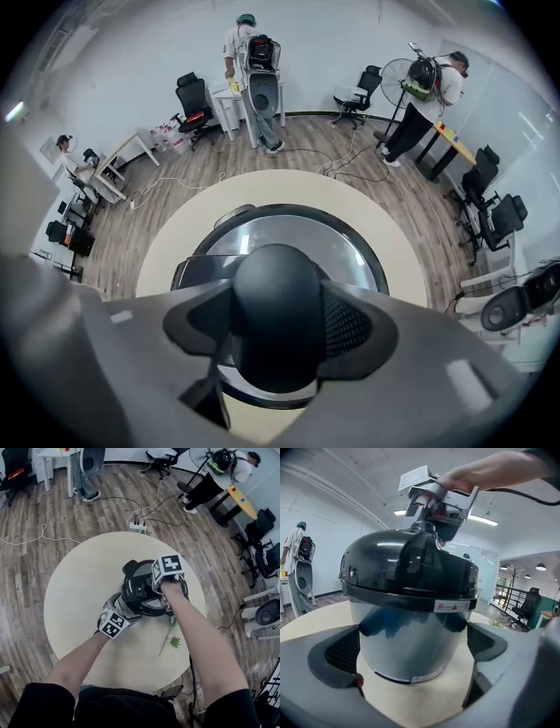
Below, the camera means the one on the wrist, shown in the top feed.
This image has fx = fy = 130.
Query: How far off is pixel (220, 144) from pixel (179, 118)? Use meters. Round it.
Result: Roughly 0.98 m in a straight line.
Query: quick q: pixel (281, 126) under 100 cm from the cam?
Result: no
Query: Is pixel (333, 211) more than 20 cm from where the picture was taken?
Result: yes
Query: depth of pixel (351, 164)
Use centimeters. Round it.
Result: 156 cm or so.
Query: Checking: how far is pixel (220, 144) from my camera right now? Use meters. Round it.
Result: 1.96 m, roughly.
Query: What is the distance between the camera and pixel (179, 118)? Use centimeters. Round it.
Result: The camera is 163 cm from pixel (179, 118).
